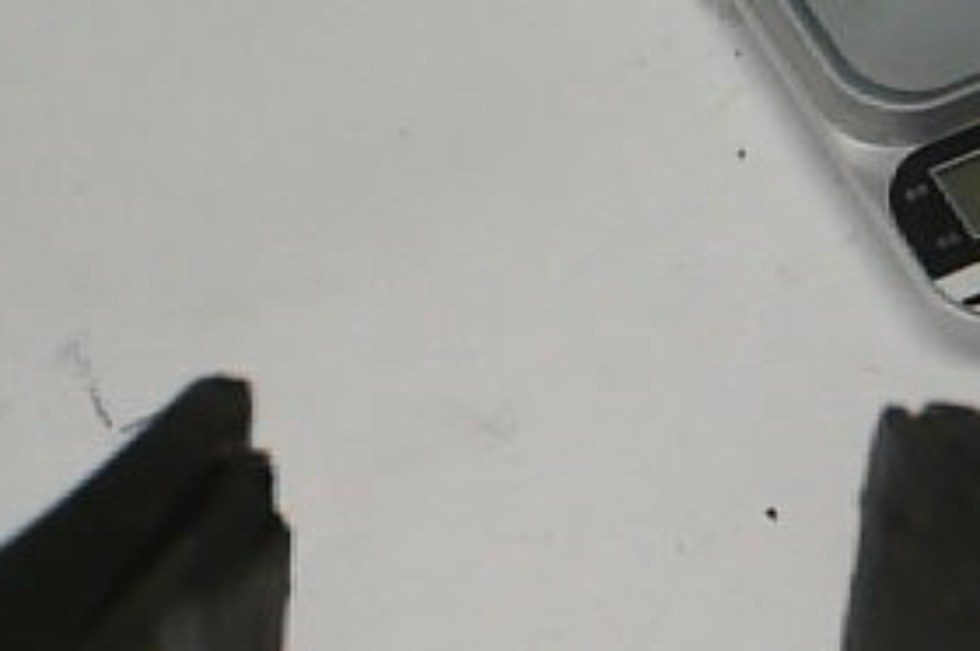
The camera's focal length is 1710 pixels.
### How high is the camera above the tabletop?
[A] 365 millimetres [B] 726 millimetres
A

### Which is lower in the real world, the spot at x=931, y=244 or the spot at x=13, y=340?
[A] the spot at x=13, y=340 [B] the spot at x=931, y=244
A

